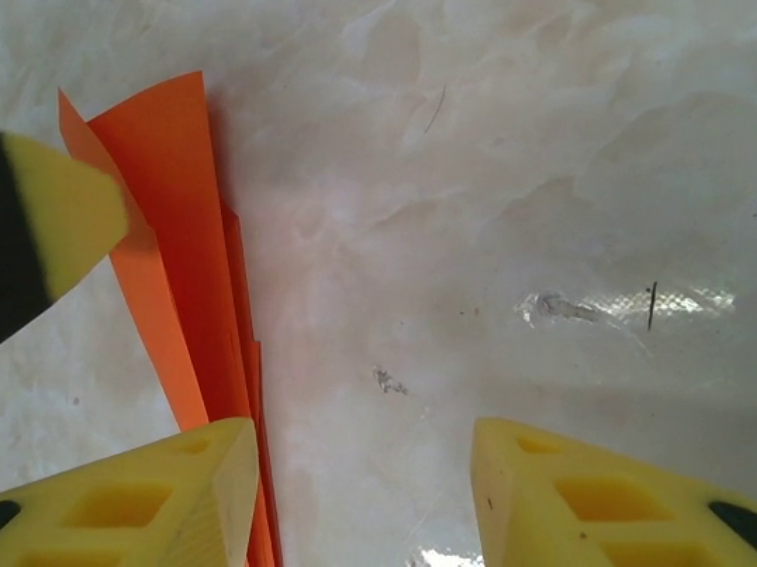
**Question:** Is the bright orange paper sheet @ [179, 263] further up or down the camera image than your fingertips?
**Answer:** up

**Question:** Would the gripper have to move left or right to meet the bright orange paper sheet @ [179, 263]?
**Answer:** left

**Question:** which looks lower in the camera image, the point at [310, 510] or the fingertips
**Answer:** the point at [310, 510]

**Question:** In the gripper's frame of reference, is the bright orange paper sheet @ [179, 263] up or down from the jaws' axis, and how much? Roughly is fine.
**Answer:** down: 2 centimeters

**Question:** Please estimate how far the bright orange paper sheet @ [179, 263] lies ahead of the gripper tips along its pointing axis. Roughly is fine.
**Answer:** 10 centimeters

